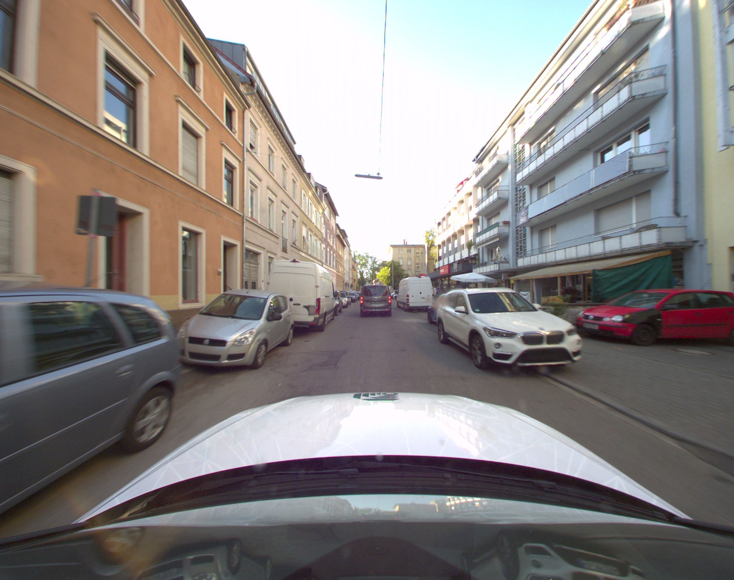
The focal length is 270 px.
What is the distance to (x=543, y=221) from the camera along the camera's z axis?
1710 centimetres

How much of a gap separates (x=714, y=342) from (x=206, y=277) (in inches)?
625

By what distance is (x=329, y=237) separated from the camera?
127 ft

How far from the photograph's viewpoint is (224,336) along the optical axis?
5.25 metres

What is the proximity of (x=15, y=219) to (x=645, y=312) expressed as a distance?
539 inches

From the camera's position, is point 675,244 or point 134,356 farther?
point 675,244

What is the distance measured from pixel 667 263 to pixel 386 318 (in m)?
11.2

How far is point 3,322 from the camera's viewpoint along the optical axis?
173 centimetres

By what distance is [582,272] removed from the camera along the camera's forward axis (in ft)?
32.8

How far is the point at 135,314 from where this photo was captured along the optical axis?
2.77 metres

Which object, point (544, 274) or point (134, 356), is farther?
point (544, 274)

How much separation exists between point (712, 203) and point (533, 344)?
9345mm

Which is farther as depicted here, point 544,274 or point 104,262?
point 544,274

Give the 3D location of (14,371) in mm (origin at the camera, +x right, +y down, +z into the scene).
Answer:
(-2228, 511, 1710)

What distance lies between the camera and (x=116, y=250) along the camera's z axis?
724 cm

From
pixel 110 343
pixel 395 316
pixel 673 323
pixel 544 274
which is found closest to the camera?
pixel 110 343

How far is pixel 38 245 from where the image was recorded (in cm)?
506

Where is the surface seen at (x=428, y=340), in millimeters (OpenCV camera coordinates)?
(1766, 1593, 8563)

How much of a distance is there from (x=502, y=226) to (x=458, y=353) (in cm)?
1755

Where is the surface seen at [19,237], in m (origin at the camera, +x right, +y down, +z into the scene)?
(-6.27, -0.90, 4.88)

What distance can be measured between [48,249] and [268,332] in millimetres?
4297

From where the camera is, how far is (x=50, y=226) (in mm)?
5244

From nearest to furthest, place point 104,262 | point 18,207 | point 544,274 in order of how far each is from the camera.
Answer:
point 18,207, point 104,262, point 544,274
